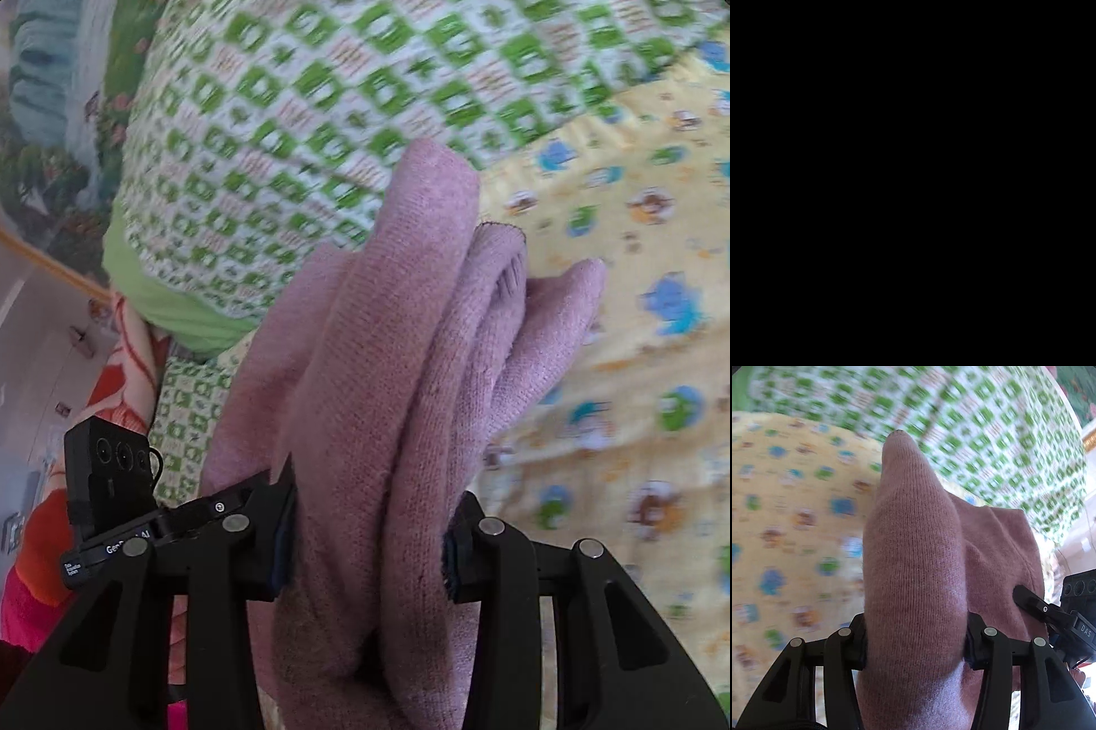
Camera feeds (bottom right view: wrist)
Prompt: What is the true 3D distance from the thick folded mauve knitted garment at x=912, y=562 to pixel x=915, y=577, in m?
Response: 0.01 metres

Prompt: Tell me the depth offset from the thick folded mauve knitted garment at x=912, y=562 to pixel x=977, y=448. Answer in m.
Response: 0.23 metres

Prompt: Estimate depth: pixel x=915, y=577. Answer in m.
Response: 0.09 metres

